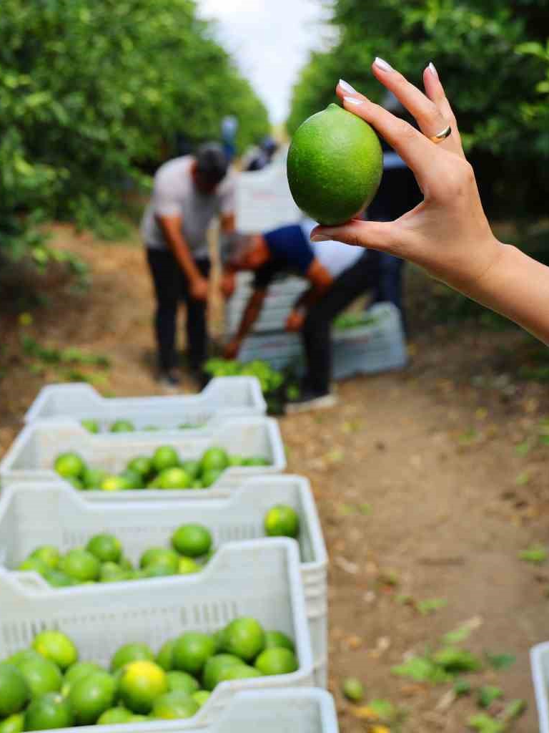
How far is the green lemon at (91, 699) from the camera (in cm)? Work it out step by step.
Edge pixels: (92, 673), (92, 724)
Physical span ≈ 12.9 cm
Span in the image = 724 − 673 = 51 px
Focal length ≈ 890 px
Distance from the camera = focal length × physical span ÷ span in the image = 890 × 12.9 ÷ 51 = 225.1 cm
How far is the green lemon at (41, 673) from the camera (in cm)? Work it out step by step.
Edge pixels: (27, 649), (51, 692)
Physical span ≈ 13.0 cm
Span in the image = √((51 − 27)² + (692 − 649)²) = 49 px
Distance from the camera = focal length × physical span ÷ span in the image = 890 × 13.0 ÷ 49 = 236.1 cm
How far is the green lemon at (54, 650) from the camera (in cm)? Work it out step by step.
Edge pixels: (36, 634), (77, 660)
Physical span ≈ 13.5 cm
Span in the image = √((77 − 36)² + (660 − 634)²) = 49 px
Distance from the camera = focal length × physical span ÷ span in the image = 890 × 13.5 ÷ 49 = 245.2 cm
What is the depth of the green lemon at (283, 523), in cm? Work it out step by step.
Edge pixels: (262, 522), (300, 522)
Physical span ≈ 12.3 cm
Span in the image = 300 − 262 = 38 px
Distance from the camera = focal length × physical span ÷ span in the image = 890 × 12.3 ÷ 38 = 288.1 cm
